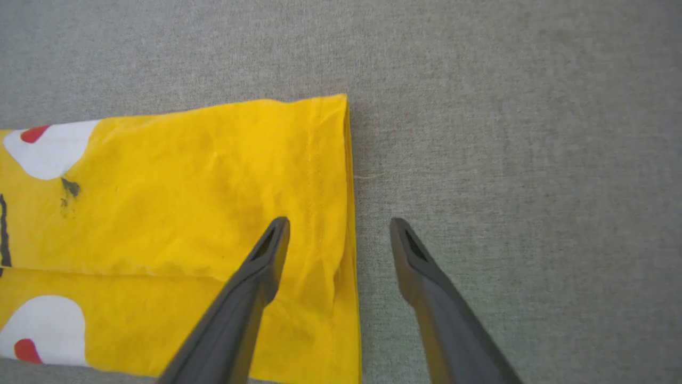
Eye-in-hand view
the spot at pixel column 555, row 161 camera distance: 12.4 cm
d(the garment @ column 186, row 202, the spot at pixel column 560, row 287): 18.4 cm
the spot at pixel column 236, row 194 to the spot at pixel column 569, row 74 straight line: 18.2 cm
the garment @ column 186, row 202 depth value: 13.4 cm
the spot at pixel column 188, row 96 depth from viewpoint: 15.3 cm
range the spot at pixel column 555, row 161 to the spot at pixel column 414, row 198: 7.1 cm
